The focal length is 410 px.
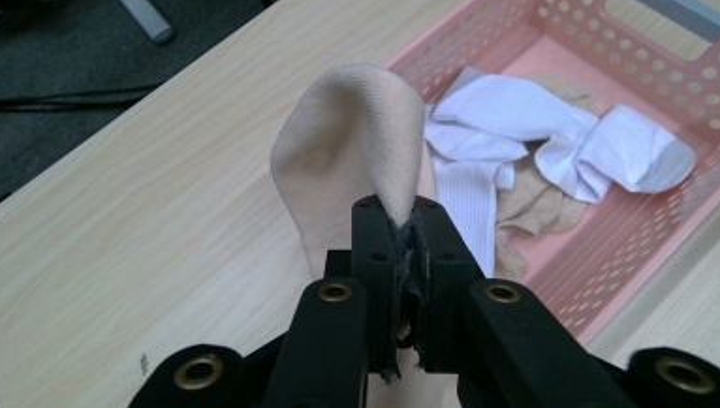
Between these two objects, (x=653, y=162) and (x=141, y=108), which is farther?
(x=141, y=108)

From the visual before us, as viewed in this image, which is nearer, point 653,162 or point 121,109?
point 653,162

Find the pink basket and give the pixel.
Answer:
[638, 237]

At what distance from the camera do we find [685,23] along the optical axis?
0.961 feet

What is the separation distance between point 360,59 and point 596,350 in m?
0.318

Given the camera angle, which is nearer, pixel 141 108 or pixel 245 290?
pixel 245 290

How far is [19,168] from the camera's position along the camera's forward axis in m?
1.155

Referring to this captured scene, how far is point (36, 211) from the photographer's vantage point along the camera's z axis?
375 mm

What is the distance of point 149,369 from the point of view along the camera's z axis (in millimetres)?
313

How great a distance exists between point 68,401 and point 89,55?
131.4 centimetres

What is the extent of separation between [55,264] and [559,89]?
46.4 centimetres

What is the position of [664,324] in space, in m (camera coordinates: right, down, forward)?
(0.219, 0.086, 0.290)

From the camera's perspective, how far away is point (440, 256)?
0.274 feet

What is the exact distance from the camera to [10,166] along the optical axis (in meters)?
1.161

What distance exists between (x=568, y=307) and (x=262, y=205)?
249mm

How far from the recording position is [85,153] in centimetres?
39.3

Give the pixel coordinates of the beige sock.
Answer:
(350,153)

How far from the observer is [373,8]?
1.385ft

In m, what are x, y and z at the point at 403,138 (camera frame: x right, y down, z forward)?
(0.012, -0.018, 0.113)
